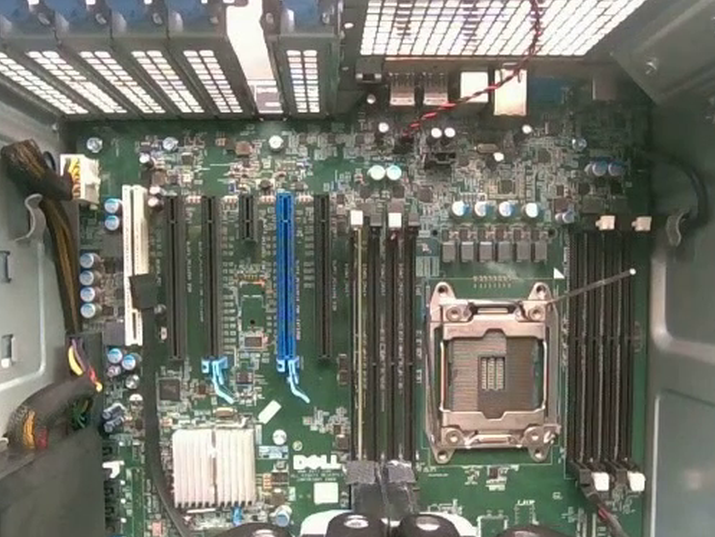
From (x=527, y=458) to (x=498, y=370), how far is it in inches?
2.18

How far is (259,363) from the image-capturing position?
31.9cm

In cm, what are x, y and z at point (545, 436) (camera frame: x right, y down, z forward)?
(10.9, 9.7, 32.3)

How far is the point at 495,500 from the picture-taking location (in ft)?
1.065

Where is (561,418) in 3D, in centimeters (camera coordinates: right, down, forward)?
(11.9, 8.7, 32.7)

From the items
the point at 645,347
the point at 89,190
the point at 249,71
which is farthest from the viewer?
the point at 645,347

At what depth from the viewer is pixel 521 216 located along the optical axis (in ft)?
1.074

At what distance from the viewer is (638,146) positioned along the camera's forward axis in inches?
13.10

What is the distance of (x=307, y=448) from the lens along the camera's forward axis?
0.319m

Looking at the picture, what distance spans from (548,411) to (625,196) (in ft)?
0.430

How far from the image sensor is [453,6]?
239 millimetres

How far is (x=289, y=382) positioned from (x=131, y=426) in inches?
3.81

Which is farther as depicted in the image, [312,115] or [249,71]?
[312,115]

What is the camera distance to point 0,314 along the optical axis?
25.0 centimetres

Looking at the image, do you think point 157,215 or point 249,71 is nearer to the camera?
point 249,71

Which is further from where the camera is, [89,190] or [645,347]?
[645,347]

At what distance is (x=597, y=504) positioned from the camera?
0.305m

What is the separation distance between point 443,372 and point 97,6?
239mm

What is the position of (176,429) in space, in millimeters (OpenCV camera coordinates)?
(-104, 92, 316)

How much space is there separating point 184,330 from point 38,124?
130 millimetres

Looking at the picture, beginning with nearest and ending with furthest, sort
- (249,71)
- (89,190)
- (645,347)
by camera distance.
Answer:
(249,71) < (89,190) < (645,347)

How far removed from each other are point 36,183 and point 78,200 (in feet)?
0.138

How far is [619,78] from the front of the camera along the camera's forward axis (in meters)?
0.309
